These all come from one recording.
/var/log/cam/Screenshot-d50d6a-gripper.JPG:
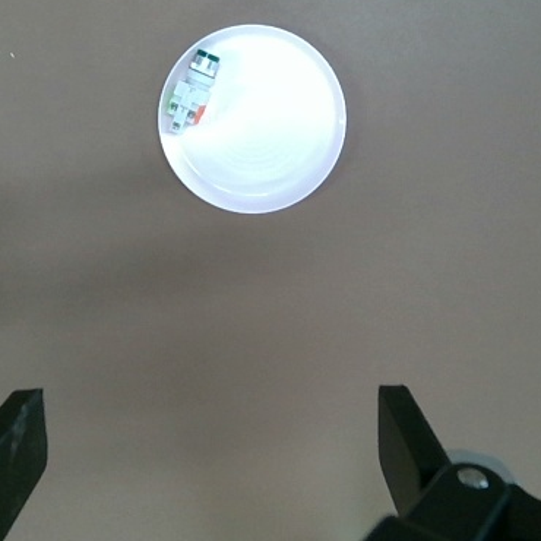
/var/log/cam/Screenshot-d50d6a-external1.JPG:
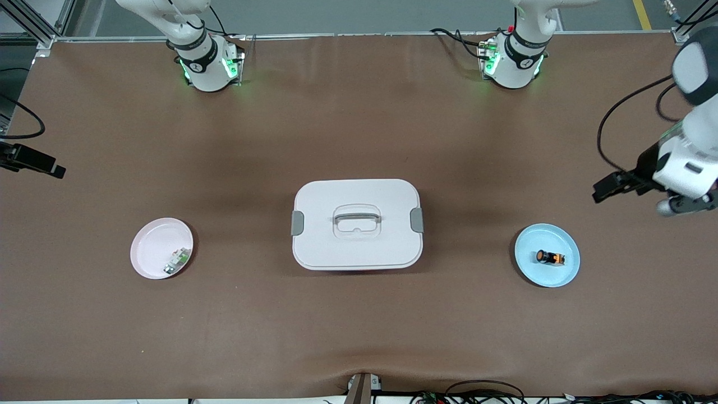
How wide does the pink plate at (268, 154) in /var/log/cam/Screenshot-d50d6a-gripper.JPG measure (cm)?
18.4 cm
